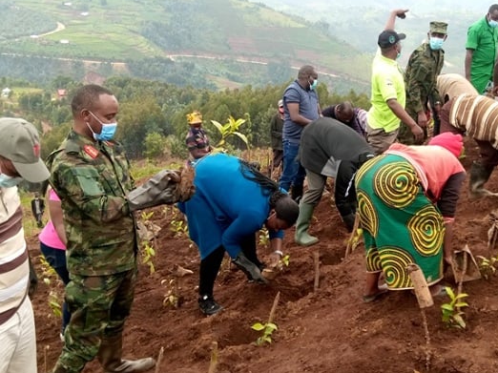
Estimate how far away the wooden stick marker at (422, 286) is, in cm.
289.5
